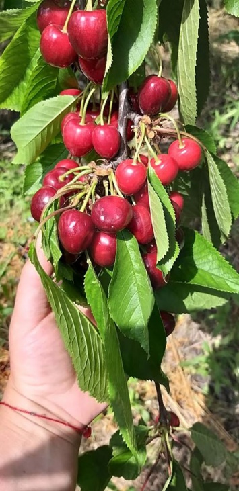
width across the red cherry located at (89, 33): 2.0 centimetres
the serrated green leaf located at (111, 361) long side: 11.2 centimetres
